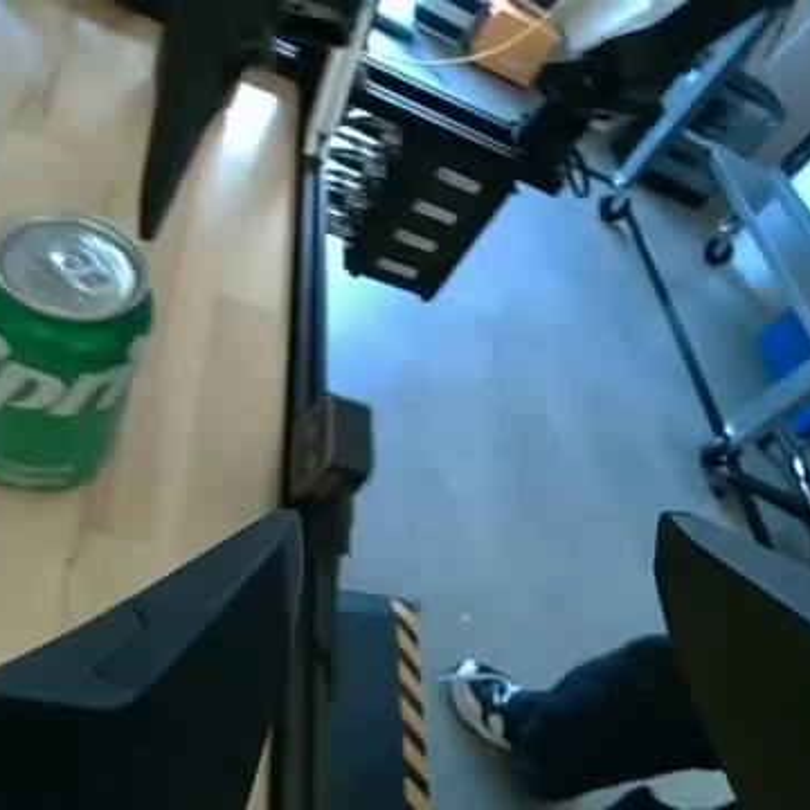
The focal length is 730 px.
fingertips to the green can:
19.7 centimeters
